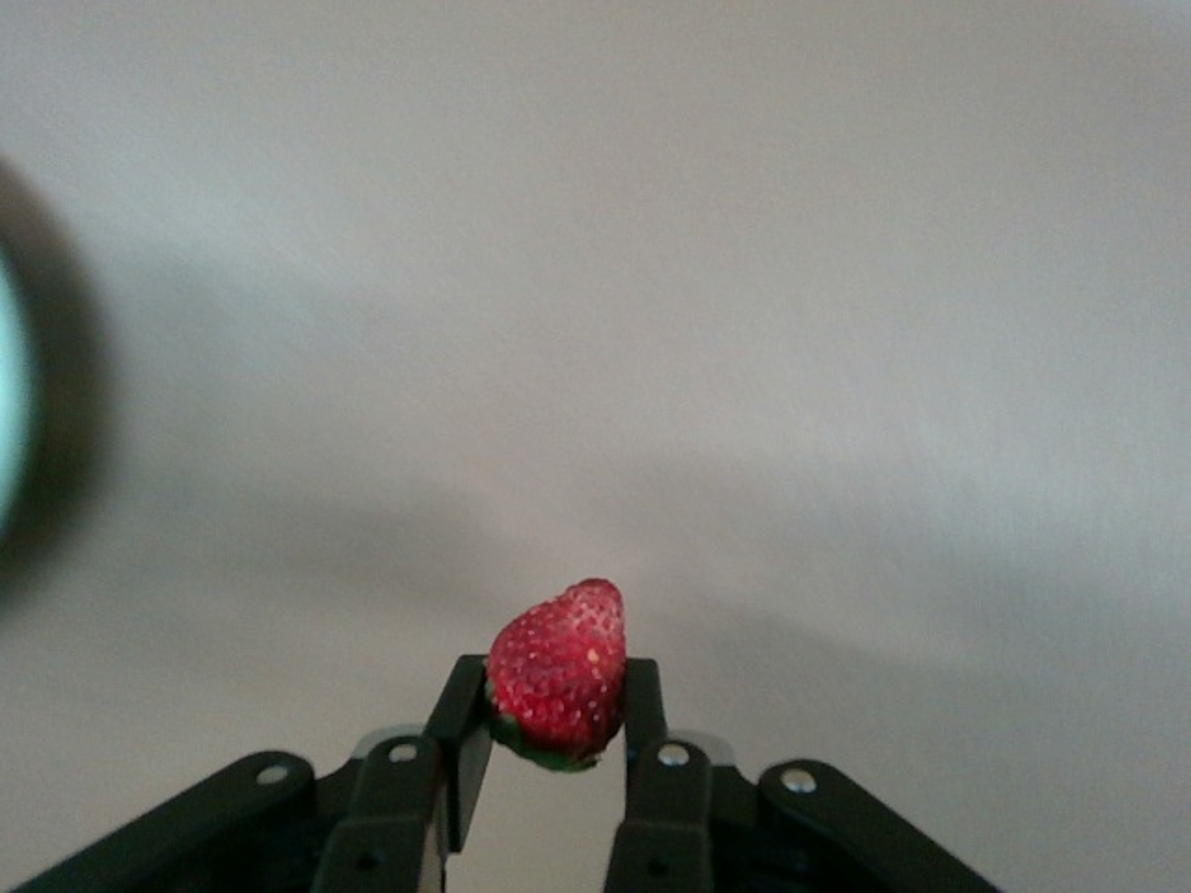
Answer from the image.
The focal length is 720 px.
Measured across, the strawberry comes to 2.8 cm.
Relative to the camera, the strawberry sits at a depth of 13.8 cm.
